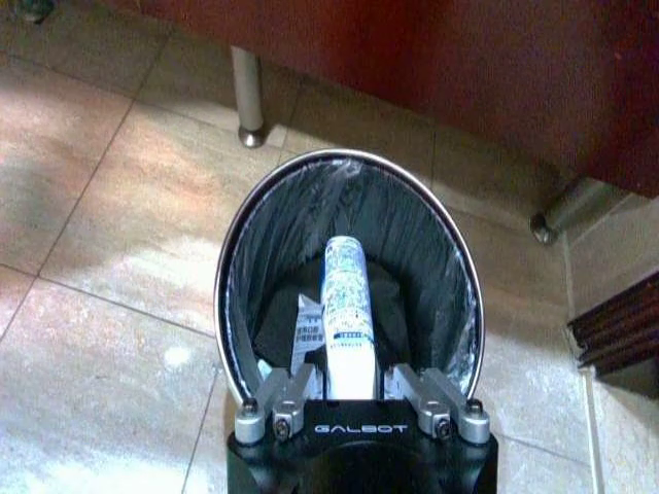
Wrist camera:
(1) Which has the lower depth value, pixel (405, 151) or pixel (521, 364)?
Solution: pixel (521, 364)
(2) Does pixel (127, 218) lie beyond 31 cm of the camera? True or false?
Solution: True.
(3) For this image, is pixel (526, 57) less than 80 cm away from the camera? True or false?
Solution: True.
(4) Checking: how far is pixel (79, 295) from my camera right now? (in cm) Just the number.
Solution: 51.5
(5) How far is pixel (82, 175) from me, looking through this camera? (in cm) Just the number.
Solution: 58.1
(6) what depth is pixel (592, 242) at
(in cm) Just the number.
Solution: 59.6
